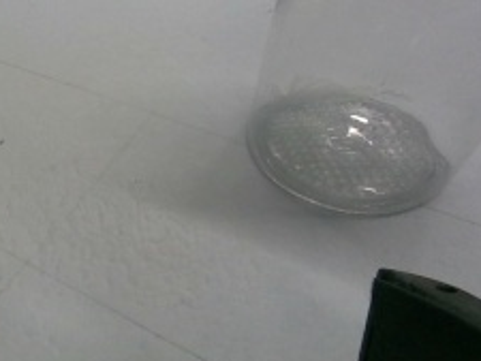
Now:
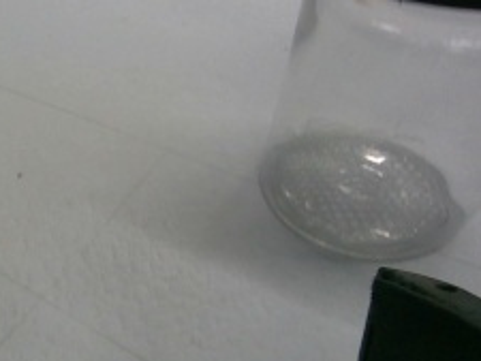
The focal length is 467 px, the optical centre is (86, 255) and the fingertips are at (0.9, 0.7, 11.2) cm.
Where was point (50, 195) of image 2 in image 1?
[33, 161]
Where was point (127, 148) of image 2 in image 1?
[111, 112]
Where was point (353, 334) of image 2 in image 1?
[344, 288]
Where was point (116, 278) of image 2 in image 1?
[103, 241]
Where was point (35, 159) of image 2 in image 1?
[16, 125]
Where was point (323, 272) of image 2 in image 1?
[313, 228]
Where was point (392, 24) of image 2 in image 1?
out of view
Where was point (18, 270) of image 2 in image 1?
[1, 236]
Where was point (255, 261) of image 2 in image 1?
[244, 220]
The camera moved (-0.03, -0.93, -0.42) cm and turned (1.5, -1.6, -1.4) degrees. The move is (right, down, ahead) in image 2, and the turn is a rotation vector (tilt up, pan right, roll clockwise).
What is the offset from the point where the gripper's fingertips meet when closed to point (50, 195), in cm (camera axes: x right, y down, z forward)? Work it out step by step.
In image 1: (33, 161)
Lens distortion: small
Without the rotation = (33, 161) rotated by (-1.5, 1.6, 1.4) degrees = (49, 173)
Disparity in y = 173 - 195 = -22 px
Pixels from centre = 173 - 255 = -82 px
Depth = (focal length * move down - pixels from centre * move ahead) / disparity = (467 * (-0.93) - (-82) * (-0.42)) / (-22) = (-434.31 - 34.44) / (-22) = -468.75 / (-22) = 21.3 cm
Right of the camera = (x - centre x) * depth / focal length = (50 - 86) * 21.3 / 467 = -1.6 cm
Down from the camera = (y - centre y) * depth / focal length = (195 - 255) * 21.3 / 467 = -2.7 cm
Offset = (right, down, depth) - fingertips = (-1.6, -2.7, 21.3) - (0.9, 0.7, 11.2) = (-2.5, -3.4, 10.1) cm
Between the fingers? no
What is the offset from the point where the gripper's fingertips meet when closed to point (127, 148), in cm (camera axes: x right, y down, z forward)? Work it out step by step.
In image 1: (111, 112)
Lens distortion: small
Without the rotation = (111, 112) rotated by (-1.5, 1.6, 1.4) degrees = (127, 126)
Disparity in y = 126 - 148 = -22 px
Pixels from centre = 126 - 255 = -129 px
Depth = (focal length * move down - pixels from centre * move ahead) / disparity = (467 * (-0.93) - (-129) * (-0.42)) / (-22) = (-434.31 - 54.18) / (-22) = -488.49 / (-22) = 22.2 cm
Right of the camera = (x - centre x) * depth / focal length = (127 - 86) * 22.2 / 467 = 1.9 cm
Down from the camera = (y - centre y) * depth / focal length = (148 - 255) * 22.2 / 467 = -5.1 cm
Offset = (right, down, depth) - fingertips = (1.9, -5.1, 22.2) - (0.9, 0.7, 11.2) = (1.0, -5.8, 11.0) cm
Between the fingers? no
